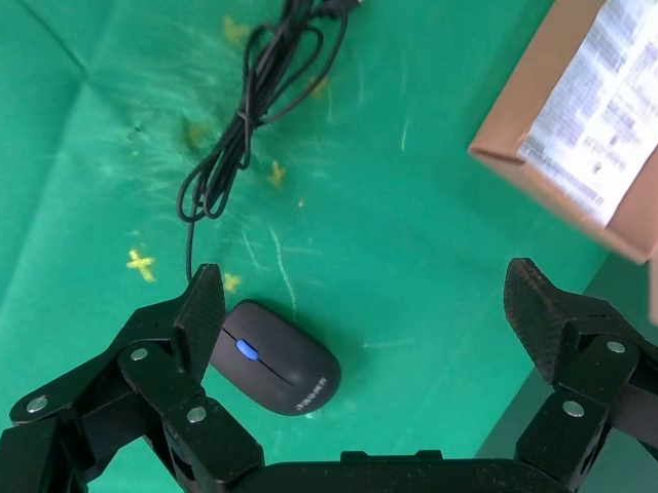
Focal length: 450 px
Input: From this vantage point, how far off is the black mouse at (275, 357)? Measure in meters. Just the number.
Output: 0.318
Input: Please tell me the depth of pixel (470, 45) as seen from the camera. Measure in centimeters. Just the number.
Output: 30.1
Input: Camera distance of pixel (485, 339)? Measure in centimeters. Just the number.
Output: 41.1
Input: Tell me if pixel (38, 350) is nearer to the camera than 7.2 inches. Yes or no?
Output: no
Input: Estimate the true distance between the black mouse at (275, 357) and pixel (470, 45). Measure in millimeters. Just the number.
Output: 253
